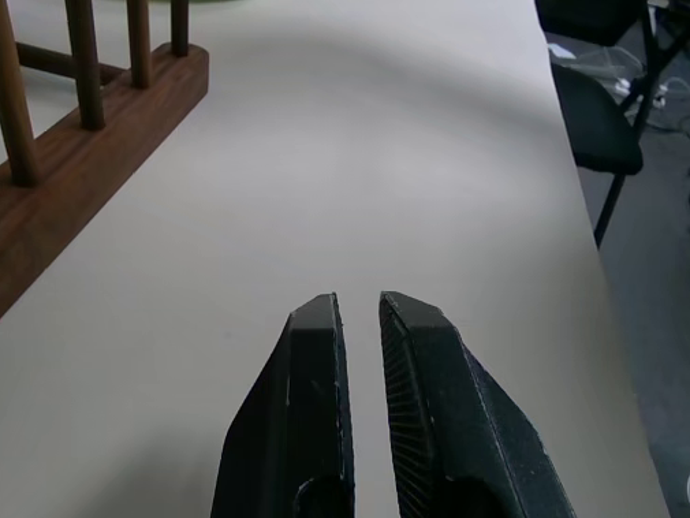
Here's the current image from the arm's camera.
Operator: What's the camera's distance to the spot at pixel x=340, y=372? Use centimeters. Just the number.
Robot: 7.3
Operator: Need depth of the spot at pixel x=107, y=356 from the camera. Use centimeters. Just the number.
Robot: 13.9
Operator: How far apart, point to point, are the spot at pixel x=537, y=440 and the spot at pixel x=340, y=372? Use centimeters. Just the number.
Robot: 2.6
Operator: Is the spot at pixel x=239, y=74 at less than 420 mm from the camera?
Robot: Yep.
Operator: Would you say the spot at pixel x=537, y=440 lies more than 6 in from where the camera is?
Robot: Nope.
